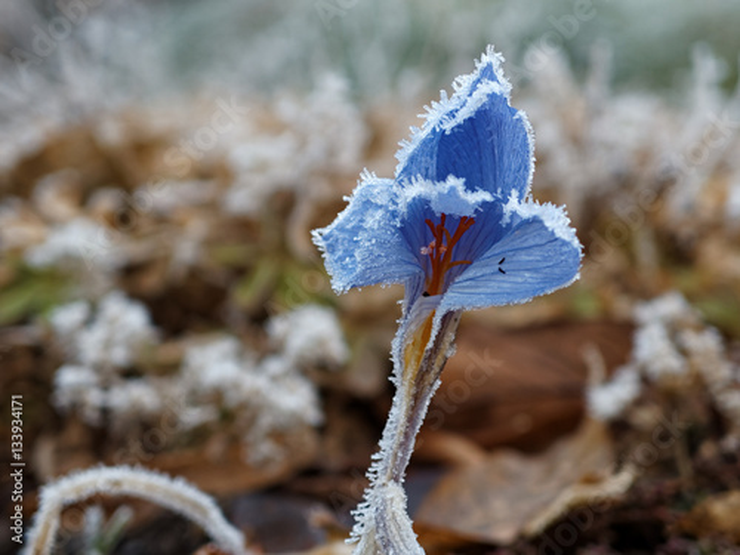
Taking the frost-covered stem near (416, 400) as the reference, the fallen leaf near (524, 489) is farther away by 9 cm.
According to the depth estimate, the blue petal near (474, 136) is 17 cm from the camera.
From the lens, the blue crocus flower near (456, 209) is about 16 cm away.
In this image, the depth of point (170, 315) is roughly 35 cm.
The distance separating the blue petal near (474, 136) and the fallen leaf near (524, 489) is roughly 13 cm.
